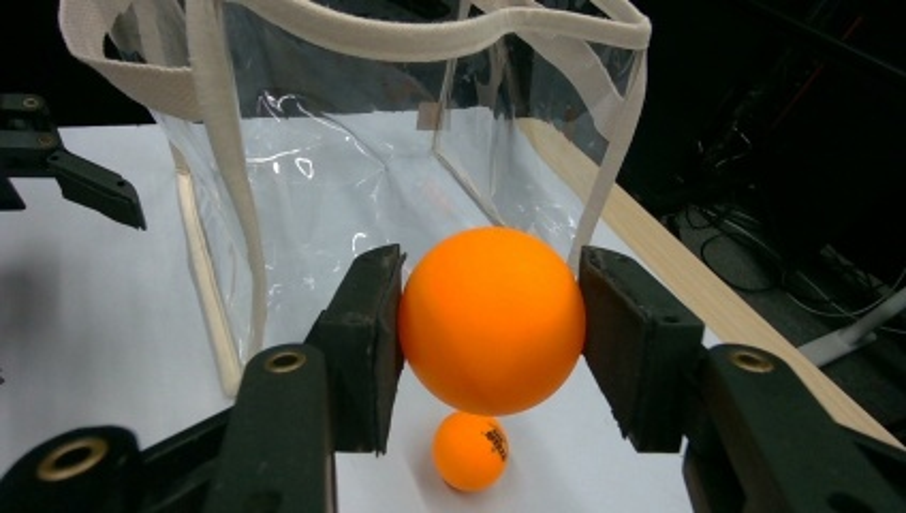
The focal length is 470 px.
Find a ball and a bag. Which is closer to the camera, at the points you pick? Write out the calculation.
Ball: at (471, 449), depth ≈ 22.6 cm
Bag: at (375, 122), depth ≈ 48.1 cm
Comparison: 22.6 < 48.1
Answer: ball
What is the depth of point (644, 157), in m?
1.53
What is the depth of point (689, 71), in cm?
131.3
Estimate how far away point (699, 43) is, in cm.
125.7
